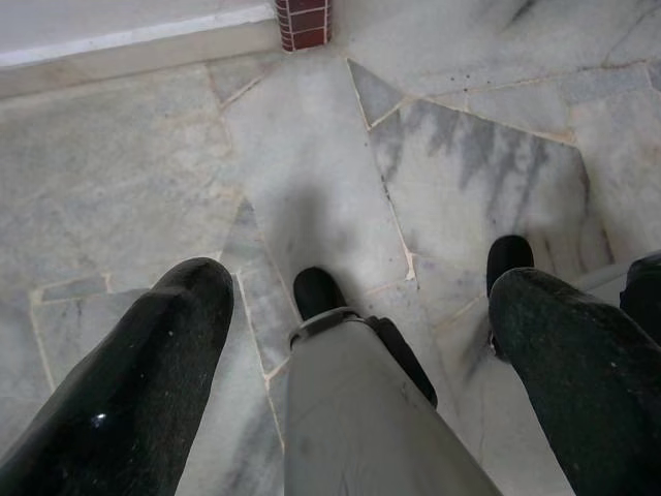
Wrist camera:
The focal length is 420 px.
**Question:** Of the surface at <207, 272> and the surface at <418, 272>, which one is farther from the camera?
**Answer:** The surface at <418, 272> lies farther out.

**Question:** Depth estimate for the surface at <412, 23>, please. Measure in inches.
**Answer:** Roughly 25.9 inches.

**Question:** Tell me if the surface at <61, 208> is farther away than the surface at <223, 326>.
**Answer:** yes

